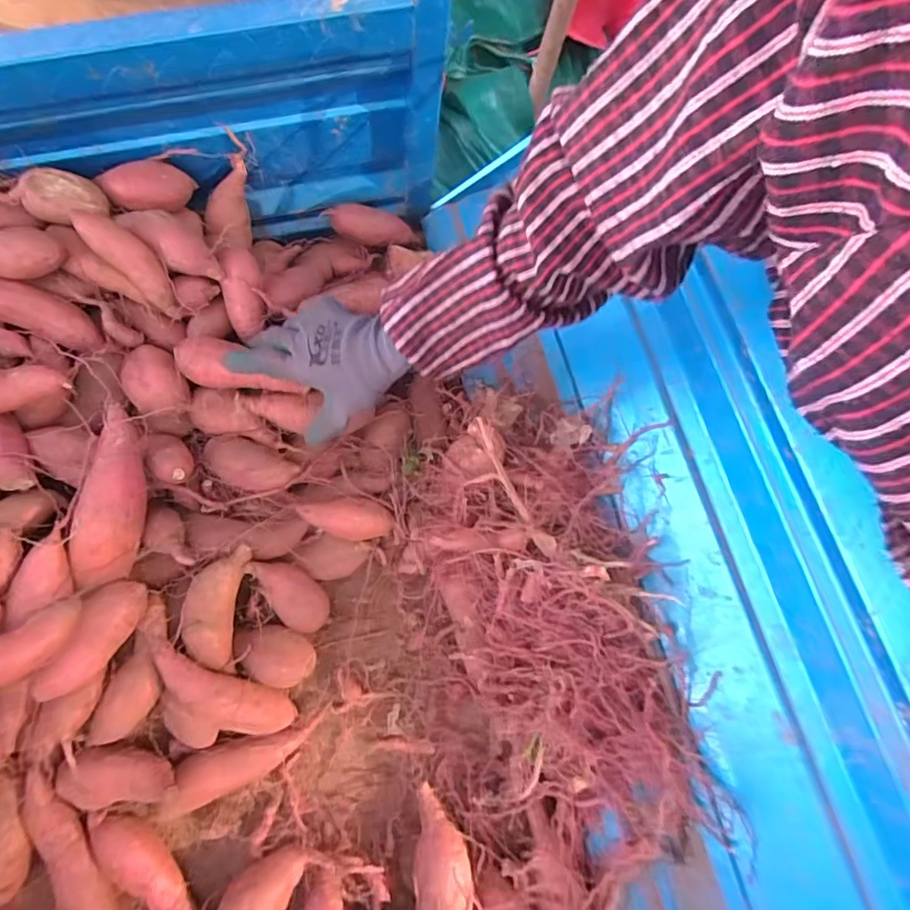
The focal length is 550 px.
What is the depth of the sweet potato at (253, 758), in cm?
49.2
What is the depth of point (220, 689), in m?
0.47
